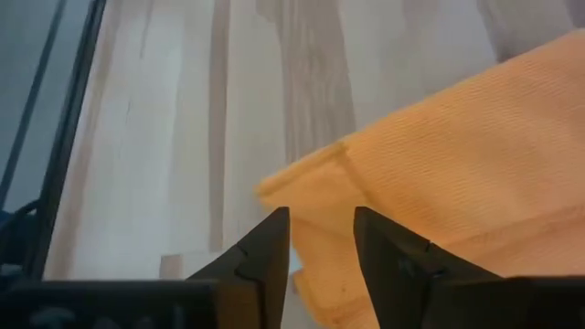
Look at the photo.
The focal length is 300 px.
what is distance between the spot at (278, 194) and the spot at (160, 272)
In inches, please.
3.8 in

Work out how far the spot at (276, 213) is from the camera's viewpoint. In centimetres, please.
9.5 cm

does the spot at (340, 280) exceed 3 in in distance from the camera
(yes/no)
yes

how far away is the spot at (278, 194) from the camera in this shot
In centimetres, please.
16.5 cm

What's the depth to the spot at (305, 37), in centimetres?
22.1 cm

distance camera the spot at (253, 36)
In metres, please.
0.236 m

